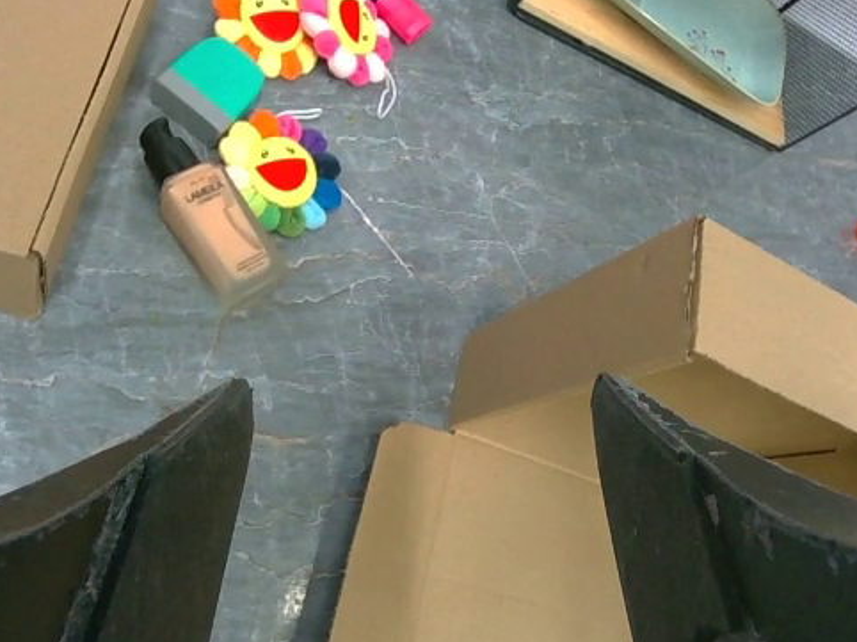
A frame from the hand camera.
(1) Should the foundation bottle go left or right if it is to be horizontally centred in this photo?
A: left
B: right
Solution: B
(2) Which direction, right or left, would a robot push the box near x=6, y=0 to get it to the foundation bottle?
A: right
B: left
Solution: A
(3) As the frame is displayed, does the box near x=6, y=0 sit down or up from the foundation bottle?
A: up
B: down
Solution: A
(4) Would a 30 cm forward shift leave the gripper's fingertips beyond the foundation bottle?
A: Yes
B: No
Solution: A
